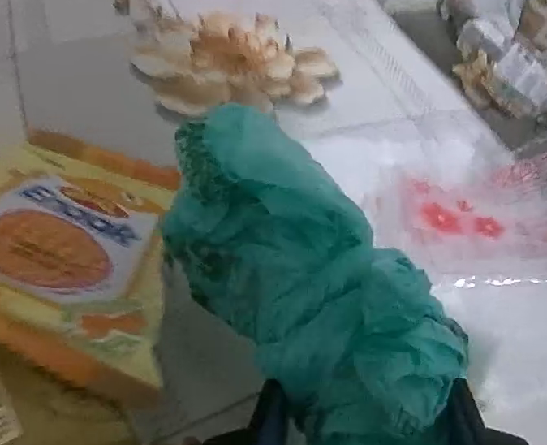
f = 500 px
depth from camera for pixel (333, 226)
Report lengths in centimeters. Format: JSON
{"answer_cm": 11.5}

Who's closer to the camera, pixel (64, 196) or the green bag at (312, 291)? Format: JSON
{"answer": "green bag at (312, 291)"}

What is the distance between the camera and pixel (350, 307)? Report lengths in centimeters. Format: JSON
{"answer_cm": 10.7}

Roughly how far is pixel (333, 226) from the green bag at (312, 291) in the actual scene? Report lengths in centimeters. Format: JSON
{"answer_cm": 1.6}

